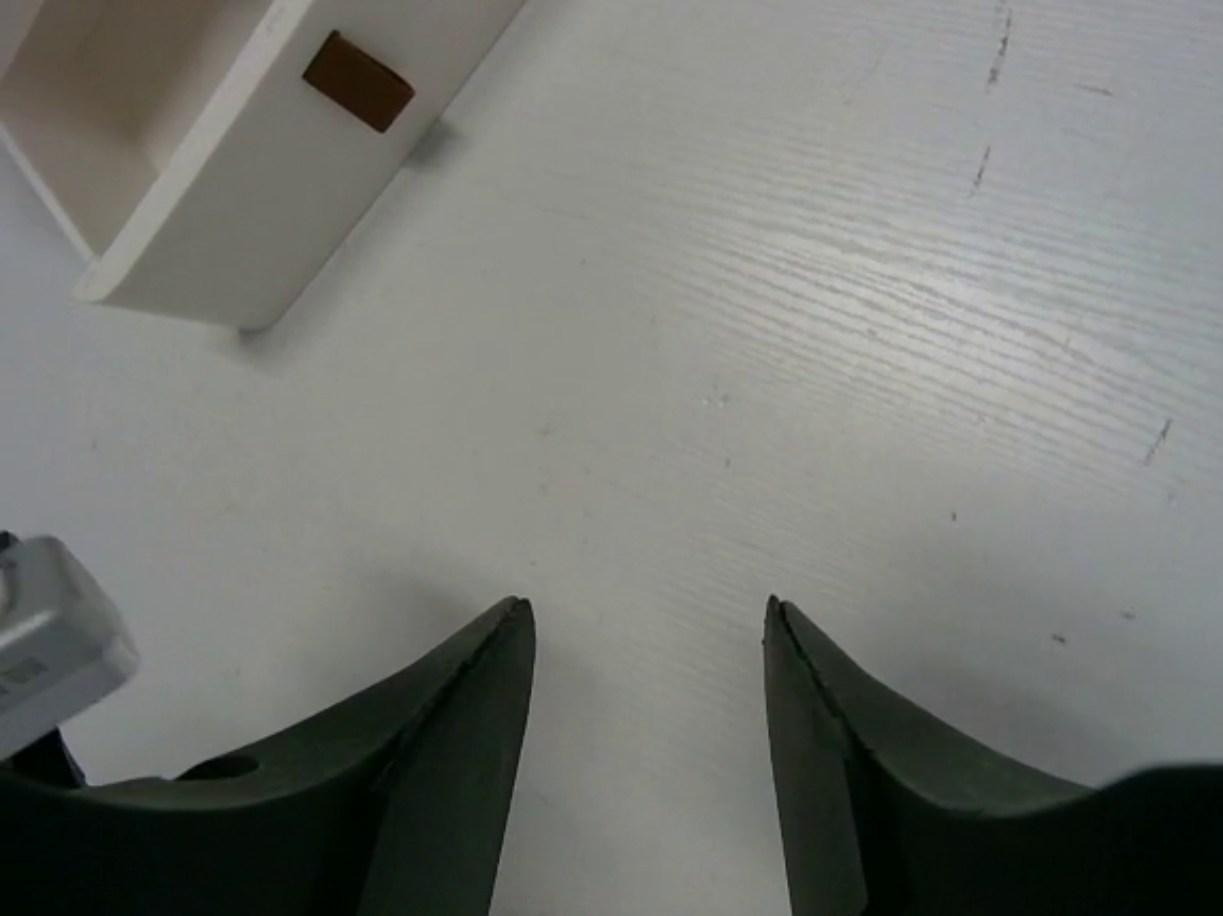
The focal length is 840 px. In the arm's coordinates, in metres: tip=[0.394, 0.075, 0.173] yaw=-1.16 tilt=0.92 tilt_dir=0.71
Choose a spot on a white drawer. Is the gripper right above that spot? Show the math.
White drawer: at (205, 180)
Going straight down, the gripper lands at: (823, 563)
Error right in the image ≈ -0.210 m
Error up in the image ≈ 0.135 m
Image right, in the arm's axes = (cos(yaw), sin(yaw)) = (cos(-1.16), sin(-1.16)) = (0.399, -0.917)
Image up, in the arm's axes = (-sin(yaw), cos(yaw)) = (0.917, 0.399)
Move = error right * image right + error up * image up = -0.210 * (0.399, -0.917) + 0.135 * (0.917, 0.399) = (0.040, 0.246) m
New position = tip + move = (0.394, 0.075) + (0.040, 0.246) = (0.434, 0.321) m
Length of the move = sqrt(0.040^2 + 0.246^2) = 0.249 m
Lined up (within 0.02 m)? 0.249 >= 0.02, so no
